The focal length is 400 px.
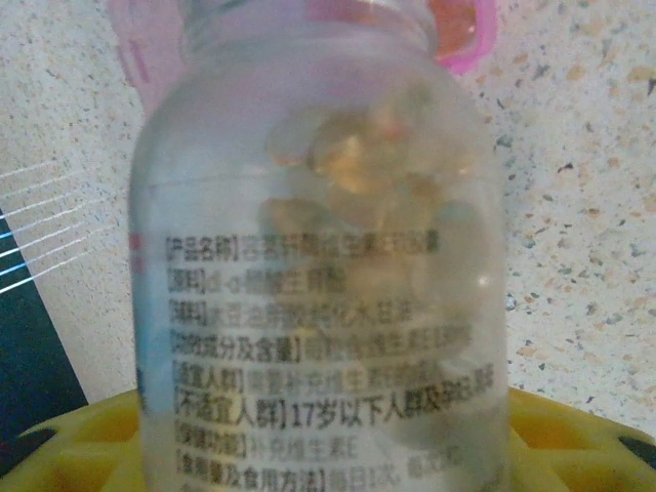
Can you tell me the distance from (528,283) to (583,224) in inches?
0.88

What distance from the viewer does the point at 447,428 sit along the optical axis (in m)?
0.047

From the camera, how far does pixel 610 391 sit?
0.365ft

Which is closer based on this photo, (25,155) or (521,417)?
(521,417)

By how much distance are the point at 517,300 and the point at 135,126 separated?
0.576 feet

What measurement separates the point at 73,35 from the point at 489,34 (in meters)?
0.185

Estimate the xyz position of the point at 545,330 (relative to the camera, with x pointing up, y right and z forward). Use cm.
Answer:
(-2.5, 6.3, 11.4)

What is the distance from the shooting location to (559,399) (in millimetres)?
122

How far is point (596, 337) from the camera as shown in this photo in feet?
0.351

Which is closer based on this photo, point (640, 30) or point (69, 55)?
point (640, 30)

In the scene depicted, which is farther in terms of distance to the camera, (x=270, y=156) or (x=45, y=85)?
(x=45, y=85)

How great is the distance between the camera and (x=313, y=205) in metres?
0.045

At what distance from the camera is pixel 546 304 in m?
0.111

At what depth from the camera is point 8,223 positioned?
1.218 ft

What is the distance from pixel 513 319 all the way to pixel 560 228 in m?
0.032

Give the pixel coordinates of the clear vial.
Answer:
(318, 256)

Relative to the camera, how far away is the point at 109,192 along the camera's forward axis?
9.02 inches

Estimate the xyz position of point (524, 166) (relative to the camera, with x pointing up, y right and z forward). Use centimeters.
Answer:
(2.0, 4.9, 9.9)
